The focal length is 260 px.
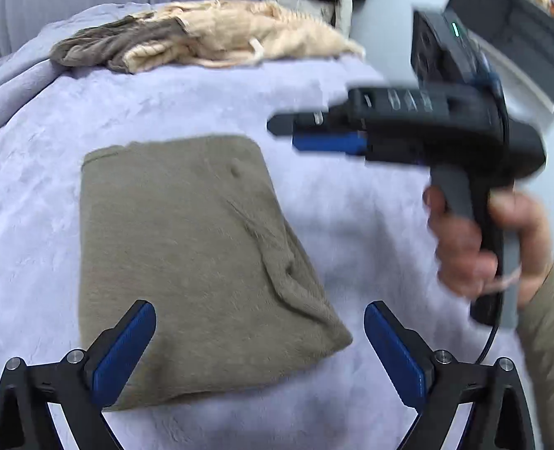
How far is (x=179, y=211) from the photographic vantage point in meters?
0.217

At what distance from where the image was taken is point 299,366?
0.167 meters

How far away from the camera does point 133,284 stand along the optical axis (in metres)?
0.168

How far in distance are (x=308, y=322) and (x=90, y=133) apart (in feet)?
1.245

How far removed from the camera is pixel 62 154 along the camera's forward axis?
10.11 inches

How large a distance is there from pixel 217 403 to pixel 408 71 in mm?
1640

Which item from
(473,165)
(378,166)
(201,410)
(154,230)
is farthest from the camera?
(378,166)

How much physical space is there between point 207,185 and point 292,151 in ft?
0.502

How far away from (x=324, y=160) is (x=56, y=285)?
368mm

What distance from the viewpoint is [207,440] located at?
14.2cm

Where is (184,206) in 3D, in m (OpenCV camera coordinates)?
(-0.084, -0.017, 0.221)

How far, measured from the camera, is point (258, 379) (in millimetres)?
155

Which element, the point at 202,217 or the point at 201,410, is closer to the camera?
the point at 201,410

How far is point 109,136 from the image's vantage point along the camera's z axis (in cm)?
29.0

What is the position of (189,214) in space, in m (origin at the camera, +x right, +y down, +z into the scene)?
(-0.077, -0.010, 0.218)

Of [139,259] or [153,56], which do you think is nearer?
[139,259]

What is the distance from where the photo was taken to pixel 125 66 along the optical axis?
0.366m

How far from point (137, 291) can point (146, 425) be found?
0.115 metres

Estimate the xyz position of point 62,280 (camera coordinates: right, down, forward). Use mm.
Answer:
(-211, 55, 183)

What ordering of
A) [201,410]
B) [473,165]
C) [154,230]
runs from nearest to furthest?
[473,165]
[201,410]
[154,230]

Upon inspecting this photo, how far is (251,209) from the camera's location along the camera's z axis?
229 mm

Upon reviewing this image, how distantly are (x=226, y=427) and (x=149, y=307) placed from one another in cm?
13.1

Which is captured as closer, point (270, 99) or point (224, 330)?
point (224, 330)
